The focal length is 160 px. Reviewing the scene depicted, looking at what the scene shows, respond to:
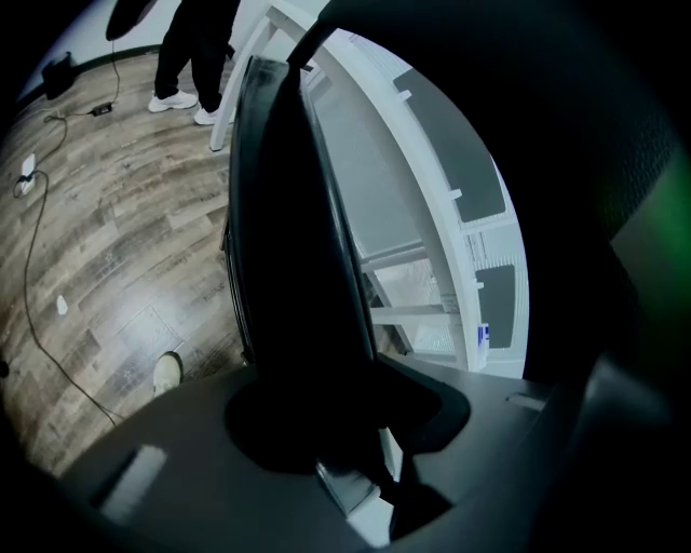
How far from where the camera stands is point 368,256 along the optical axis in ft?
4.05

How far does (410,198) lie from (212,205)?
0.83 m

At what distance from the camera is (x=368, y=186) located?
926 millimetres

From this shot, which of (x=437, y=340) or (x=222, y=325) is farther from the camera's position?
(x=437, y=340)

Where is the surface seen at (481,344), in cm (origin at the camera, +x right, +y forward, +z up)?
(74.9, 69.7, -38.6)

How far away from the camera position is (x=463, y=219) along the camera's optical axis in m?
0.71

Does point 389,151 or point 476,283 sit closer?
point 389,151

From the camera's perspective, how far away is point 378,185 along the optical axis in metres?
0.89

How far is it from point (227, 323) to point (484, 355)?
4.296ft

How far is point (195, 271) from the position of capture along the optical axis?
1.766 feet

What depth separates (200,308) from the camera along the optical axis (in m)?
0.53

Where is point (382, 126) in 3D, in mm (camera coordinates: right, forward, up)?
(77, 255, 294)

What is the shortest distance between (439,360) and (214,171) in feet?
7.29

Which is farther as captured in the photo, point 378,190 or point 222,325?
point 378,190

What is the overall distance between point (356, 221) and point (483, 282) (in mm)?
913

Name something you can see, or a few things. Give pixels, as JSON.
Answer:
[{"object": "dark chair", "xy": [293, 271]}]

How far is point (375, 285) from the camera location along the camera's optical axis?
135.4cm

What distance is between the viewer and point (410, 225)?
3.051 feet
